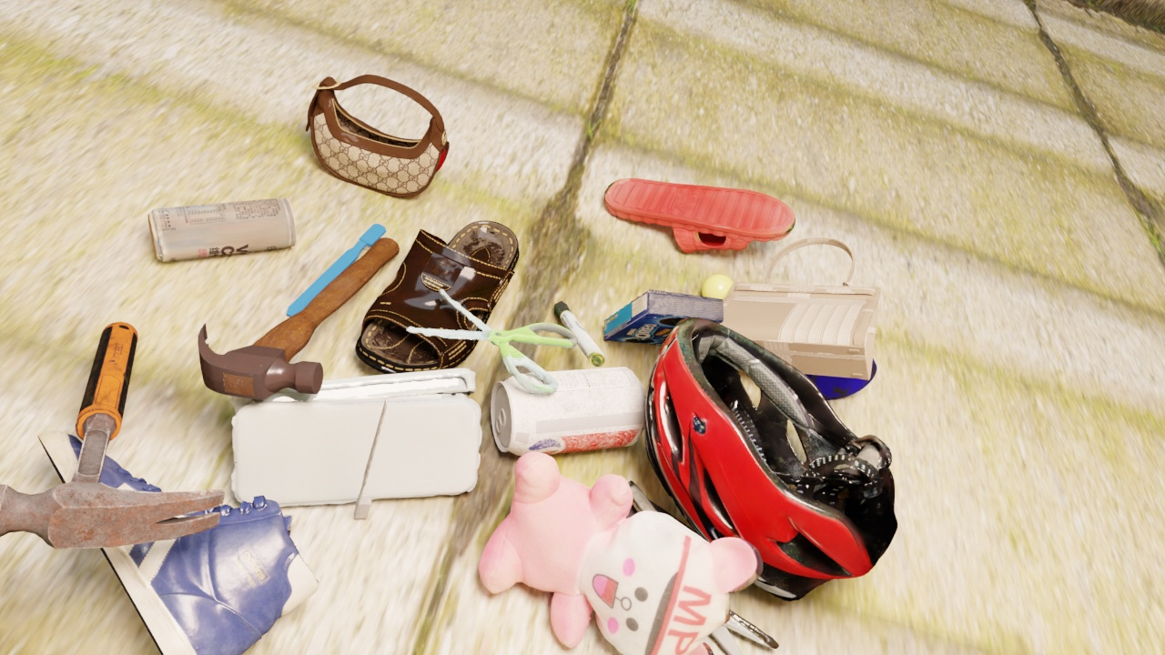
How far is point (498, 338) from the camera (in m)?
0.774
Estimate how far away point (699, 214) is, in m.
1.062
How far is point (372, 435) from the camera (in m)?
0.670
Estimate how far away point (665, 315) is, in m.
0.863
